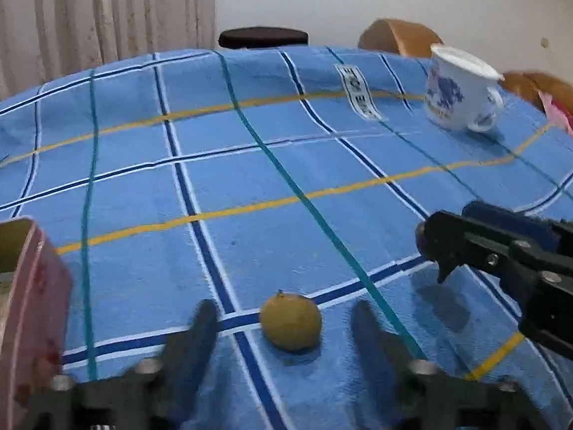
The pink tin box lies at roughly 0.100 m from the camera.
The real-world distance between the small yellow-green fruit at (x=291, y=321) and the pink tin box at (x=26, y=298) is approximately 0.123 m.
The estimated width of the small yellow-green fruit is 0.028 m.
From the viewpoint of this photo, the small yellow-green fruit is 0.125 m away.
